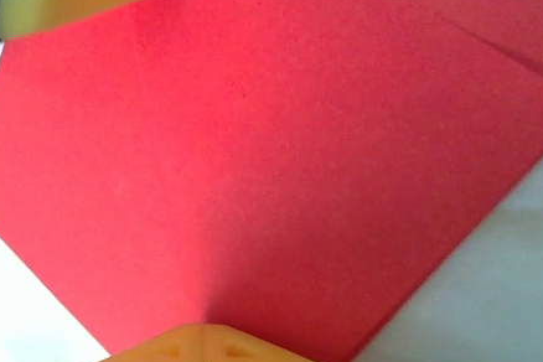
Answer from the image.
> Is the paper at x=278, y=124 right of the gripper or left of it? Format: JSON
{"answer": "right"}
> If I want the jaws centered on the paper at x=278, y=124 vertically in the wrist view, how far up or down do I go in cm? Format: JSON Count down as positive.
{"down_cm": -4.4}
> Distance from the jaw tips to the paper at x=278, y=124 along the approach axis in cm? Format: JSON
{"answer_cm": 0.6}
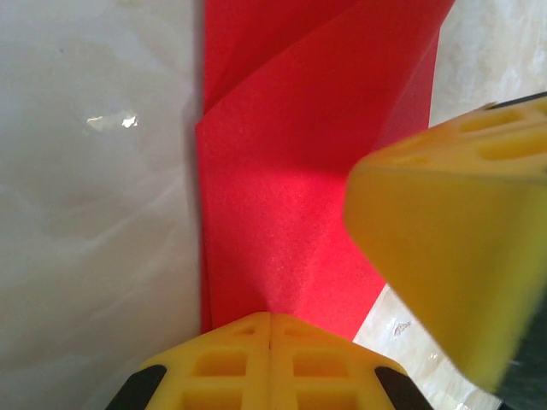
> If I want the jaws centered on the paper at x=291, y=171 vertically in the wrist view, how far up or down do I go in cm? Format: JSON Count down as positive.
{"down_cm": -4.2}
> Distance from the jaw tips to the paper at x=291, y=171 along the approach axis in cm? Format: JSON
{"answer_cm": 1.4}
